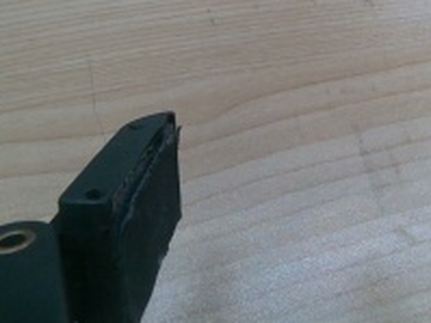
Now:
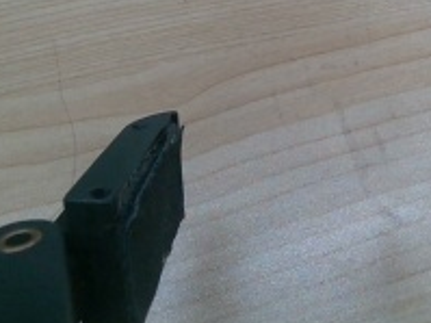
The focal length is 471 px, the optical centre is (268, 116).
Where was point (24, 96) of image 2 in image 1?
[59, 107]
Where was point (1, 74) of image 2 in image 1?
[37, 86]
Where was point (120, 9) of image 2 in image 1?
[151, 29]
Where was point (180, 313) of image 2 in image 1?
[204, 318]
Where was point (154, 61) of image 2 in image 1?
[183, 79]
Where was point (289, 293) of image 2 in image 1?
[307, 304]
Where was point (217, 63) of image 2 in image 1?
[242, 84]
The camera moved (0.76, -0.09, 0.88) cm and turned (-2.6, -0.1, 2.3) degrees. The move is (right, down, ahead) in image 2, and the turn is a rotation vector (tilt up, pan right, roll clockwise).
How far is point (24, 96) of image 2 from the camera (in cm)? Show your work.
Same point in image 1: (59, 107)
Lens distortion: small
With the camera's turn undone = (59, 107) rotated by (2.6, 0.1, -2.3) degrees = (59, 94)
Disparity in x = 59 - 24 = 35 px
Pixels from centre = 59 - 268 = -209 px
Depth = (focal length * move right - pixels from centre * move ahead) / disparity = (471 * 0.76 - (-209) * 0.88) / 35 = (357.96 - (-183.92)) / 35 = 541.88 / 35 = 15.5 cm
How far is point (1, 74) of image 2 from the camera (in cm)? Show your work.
Same point in image 1: (37, 86)
Lens distortion: small
With the camera's turn undone = (37, 86) rotated by (2.6, 0.1, -2.3) degrees = (36, 74)
Disparity in x = 36 - 1 = 35 px
Pixels from centre = 36 - 268 = -232 px
Depth = (focal length * move right - pixels from centre * move ahead) / disparity = (471 * 0.76 - (-232) * 0.88) / 35 = (357.96 - (-204.16)) / 35 = 562.12 / 35 = 16.1 cm
